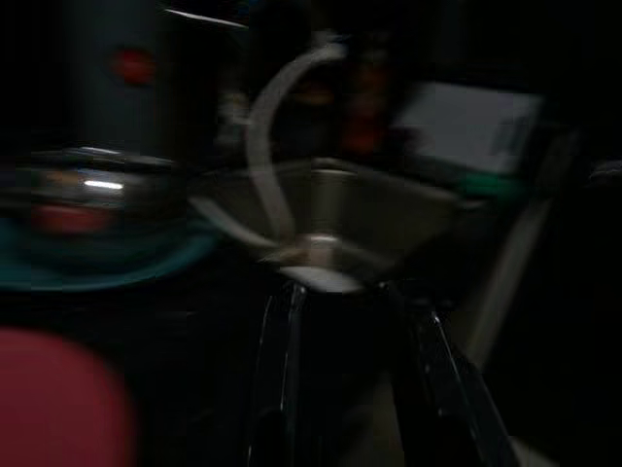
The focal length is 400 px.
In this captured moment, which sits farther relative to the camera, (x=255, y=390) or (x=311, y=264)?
(x=311, y=264)

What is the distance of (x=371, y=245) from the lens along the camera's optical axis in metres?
0.788

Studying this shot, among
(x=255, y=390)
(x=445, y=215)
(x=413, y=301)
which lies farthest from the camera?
(x=445, y=215)

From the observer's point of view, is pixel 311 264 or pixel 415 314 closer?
pixel 415 314

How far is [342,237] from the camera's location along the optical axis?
0.812 metres

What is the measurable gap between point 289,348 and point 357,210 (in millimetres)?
716

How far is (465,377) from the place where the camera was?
7.3 cm

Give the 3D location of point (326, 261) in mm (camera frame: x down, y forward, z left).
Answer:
(61, 802, -19)

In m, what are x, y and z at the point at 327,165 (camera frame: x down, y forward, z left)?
(-0.129, 0.787, -0.021)

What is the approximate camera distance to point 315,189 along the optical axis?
78.8 cm

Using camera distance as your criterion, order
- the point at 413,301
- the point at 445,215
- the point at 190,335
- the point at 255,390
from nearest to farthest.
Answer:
the point at 255,390 → the point at 413,301 → the point at 190,335 → the point at 445,215

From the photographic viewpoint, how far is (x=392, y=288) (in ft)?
0.327

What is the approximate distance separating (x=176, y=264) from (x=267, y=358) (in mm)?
287

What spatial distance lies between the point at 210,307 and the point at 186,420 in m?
0.109

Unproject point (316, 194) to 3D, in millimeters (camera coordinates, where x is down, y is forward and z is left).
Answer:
(-73, 787, 0)

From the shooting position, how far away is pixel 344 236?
811mm

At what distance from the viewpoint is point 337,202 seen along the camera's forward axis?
0.800m

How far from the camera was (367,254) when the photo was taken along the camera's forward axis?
79.4cm

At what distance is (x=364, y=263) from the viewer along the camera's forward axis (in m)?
0.786

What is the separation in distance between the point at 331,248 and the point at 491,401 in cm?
73.6

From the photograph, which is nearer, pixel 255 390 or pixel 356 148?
pixel 255 390

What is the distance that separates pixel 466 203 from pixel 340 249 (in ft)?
0.832

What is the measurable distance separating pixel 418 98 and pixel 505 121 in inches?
7.86
